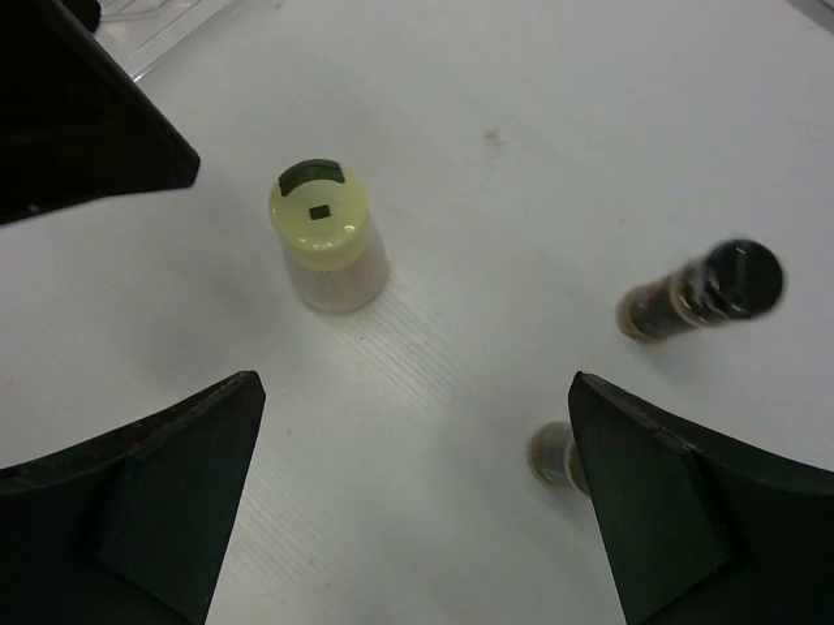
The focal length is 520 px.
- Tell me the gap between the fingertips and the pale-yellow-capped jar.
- about 10.6 centimetres
